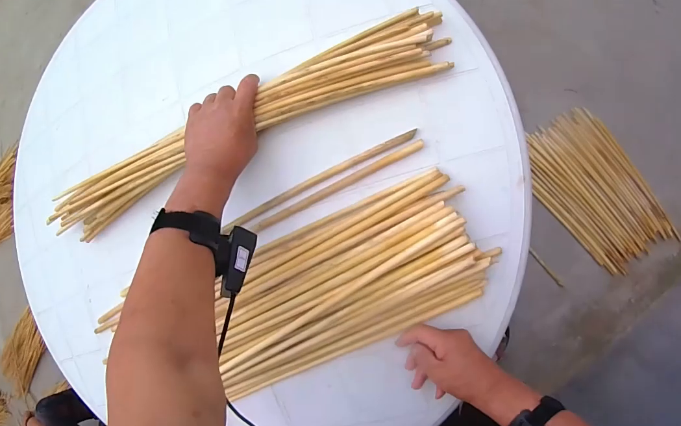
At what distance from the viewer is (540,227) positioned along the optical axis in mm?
1163

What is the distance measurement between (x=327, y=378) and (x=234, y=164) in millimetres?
294

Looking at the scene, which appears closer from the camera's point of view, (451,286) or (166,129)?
(451,286)

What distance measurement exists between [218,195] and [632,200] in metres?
1.221

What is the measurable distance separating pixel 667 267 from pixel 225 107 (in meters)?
1.452

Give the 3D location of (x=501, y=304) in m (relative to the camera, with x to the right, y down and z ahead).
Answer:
(0.197, 0.111, 0.453)

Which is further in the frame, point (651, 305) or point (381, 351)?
point (651, 305)

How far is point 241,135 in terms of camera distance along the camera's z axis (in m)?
0.426

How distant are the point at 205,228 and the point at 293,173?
153mm

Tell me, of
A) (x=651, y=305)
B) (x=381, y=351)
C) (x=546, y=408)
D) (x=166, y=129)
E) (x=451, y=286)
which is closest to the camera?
(x=546, y=408)

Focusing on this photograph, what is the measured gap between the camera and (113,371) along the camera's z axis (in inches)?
9.62

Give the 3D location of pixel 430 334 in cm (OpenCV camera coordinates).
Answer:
(9.9, 13.5, 42.3)

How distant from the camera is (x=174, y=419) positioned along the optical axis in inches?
8.12

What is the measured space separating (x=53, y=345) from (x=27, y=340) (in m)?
1.416

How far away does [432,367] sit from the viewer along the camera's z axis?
0.414 metres

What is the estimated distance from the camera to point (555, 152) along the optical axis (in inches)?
43.05

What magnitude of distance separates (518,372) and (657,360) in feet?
1.781

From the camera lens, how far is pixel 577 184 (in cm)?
108.2

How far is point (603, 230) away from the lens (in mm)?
1068

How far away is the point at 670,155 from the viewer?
41.04 inches

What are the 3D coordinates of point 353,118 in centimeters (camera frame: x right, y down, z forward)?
(1.3, -11.3, 47.0)

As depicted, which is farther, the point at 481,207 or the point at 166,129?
the point at 166,129

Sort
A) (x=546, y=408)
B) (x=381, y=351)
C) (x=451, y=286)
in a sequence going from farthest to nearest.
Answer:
(x=381, y=351), (x=451, y=286), (x=546, y=408)
